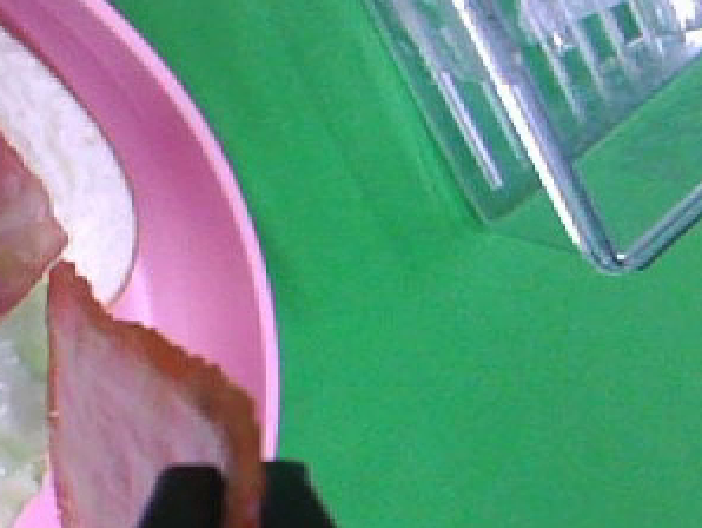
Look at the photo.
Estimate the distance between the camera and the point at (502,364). 0.325 meters
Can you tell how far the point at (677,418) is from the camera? 0.363 meters
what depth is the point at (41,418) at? 0.224 meters
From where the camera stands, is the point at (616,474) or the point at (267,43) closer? the point at (267,43)
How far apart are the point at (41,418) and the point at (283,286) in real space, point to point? 0.080 meters
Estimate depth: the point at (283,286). 0.285 meters
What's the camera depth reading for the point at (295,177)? 0.284 meters
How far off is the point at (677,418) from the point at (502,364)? 0.070 meters
